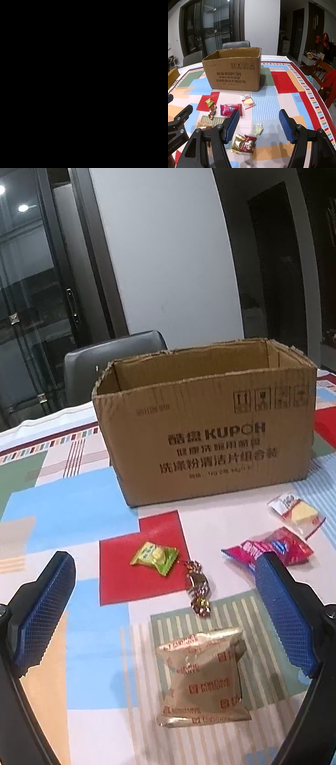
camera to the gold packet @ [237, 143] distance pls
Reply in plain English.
The scene depth at the gold packet @ [237, 143] is 168 mm.
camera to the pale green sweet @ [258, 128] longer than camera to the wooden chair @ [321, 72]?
No.
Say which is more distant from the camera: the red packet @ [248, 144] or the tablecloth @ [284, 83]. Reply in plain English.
As for the red packet @ [248, 144] and the tablecloth @ [284, 83], the farther away is the tablecloth.
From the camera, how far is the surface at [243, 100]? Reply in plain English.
From the lens, the surface at [243, 100] is about 291 mm away.
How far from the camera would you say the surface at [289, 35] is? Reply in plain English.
Seen from the camera, the surface at [289, 35] lies at a depth of 2743 mm.
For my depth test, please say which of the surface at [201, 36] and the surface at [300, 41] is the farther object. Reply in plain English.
Measured from the camera, the farther of the surface at [201, 36] and the surface at [300, 41] is the surface at [300, 41].
